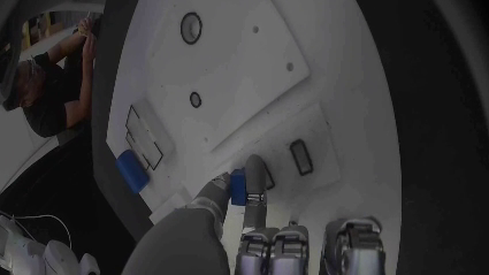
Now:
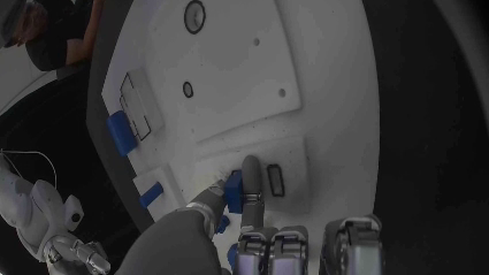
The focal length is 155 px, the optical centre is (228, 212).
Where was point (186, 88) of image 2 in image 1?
[194, 98]
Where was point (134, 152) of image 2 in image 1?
[146, 188]
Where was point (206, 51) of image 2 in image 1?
[208, 55]
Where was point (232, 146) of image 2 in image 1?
[250, 141]
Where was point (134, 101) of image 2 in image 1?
[141, 132]
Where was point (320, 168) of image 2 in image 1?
[341, 129]
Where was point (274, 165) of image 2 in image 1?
[297, 141]
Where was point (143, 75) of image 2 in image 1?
[146, 104]
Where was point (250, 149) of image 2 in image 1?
[269, 135]
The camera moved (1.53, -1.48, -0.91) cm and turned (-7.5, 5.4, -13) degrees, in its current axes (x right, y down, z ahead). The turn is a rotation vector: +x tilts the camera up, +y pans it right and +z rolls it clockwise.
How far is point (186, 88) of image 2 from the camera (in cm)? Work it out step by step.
In image 1: (194, 98)
Lens distortion: too large to triangulate
Estimated depth ≈ 11.6 cm
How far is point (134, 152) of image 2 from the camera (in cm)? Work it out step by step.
In image 1: (146, 188)
Lens distortion: too large to triangulate
Estimated depth ≈ 24.9 cm
